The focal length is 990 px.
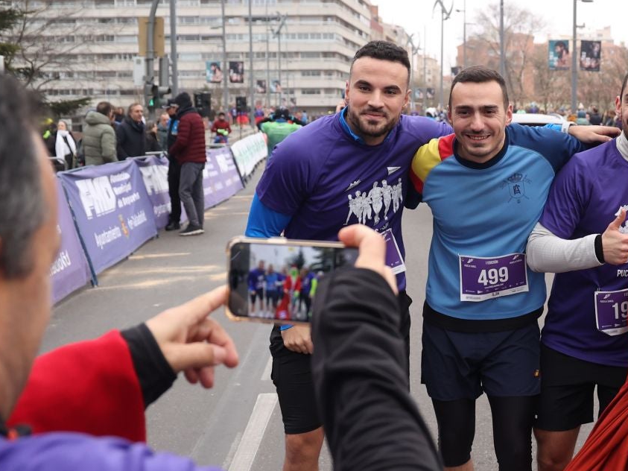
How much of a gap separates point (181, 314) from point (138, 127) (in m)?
16.8

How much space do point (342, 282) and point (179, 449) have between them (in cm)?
487

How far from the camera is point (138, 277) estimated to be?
12546 millimetres

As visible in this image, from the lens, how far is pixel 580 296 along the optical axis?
3.80 m

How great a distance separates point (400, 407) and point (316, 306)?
0.20 m

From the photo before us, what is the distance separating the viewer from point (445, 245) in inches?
158

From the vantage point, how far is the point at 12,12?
30.1m

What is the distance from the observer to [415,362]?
7.45 m

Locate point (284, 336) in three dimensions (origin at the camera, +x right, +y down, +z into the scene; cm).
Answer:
(-11, 37, 370)

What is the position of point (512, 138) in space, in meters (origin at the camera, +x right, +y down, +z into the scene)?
(0.83, -0.40, 4.10)

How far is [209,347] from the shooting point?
1.70 meters

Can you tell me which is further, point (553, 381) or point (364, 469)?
point (553, 381)

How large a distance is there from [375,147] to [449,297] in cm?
70

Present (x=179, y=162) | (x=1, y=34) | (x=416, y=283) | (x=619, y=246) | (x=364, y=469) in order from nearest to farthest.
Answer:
(x=364, y=469) < (x=619, y=246) < (x=416, y=283) < (x=179, y=162) < (x=1, y=34)

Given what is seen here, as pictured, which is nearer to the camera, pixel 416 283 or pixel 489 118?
pixel 489 118

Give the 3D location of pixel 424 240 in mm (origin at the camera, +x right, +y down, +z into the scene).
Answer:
(1710, 76, 15291)

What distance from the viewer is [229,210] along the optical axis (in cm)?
2180

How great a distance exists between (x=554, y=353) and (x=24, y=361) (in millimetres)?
3062

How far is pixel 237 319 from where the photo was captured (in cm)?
171

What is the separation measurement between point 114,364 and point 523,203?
8.59 feet

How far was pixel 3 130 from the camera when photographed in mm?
1009

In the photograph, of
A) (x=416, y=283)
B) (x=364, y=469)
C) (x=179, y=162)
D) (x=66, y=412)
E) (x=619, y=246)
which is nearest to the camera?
(x=364, y=469)

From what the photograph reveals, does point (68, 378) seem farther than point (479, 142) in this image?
No
